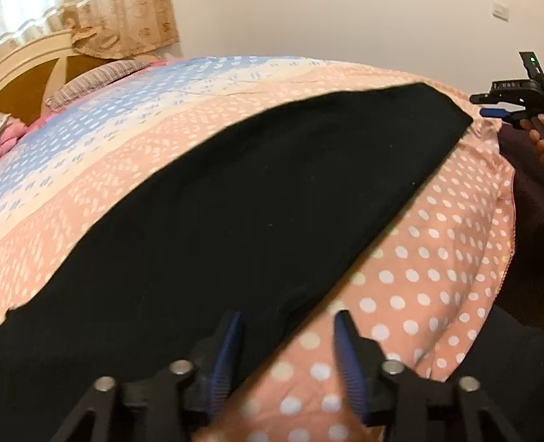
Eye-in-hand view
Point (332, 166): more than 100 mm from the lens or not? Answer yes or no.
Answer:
yes
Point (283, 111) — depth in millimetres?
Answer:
233 mm
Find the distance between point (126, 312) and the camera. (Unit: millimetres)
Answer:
127 mm
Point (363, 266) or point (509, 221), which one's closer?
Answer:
point (363, 266)
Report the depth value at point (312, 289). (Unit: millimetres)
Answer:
137 mm
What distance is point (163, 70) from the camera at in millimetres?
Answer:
924 mm
